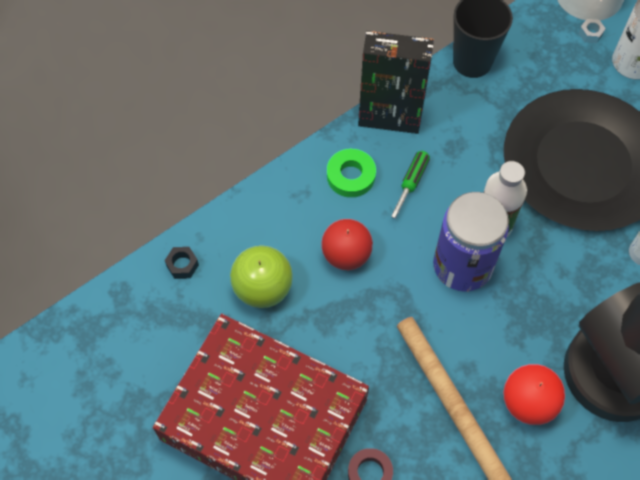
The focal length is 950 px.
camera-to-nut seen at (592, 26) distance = 147 cm
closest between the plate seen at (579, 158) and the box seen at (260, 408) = the box
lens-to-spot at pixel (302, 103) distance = 248 cm
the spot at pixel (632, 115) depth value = 139 cm
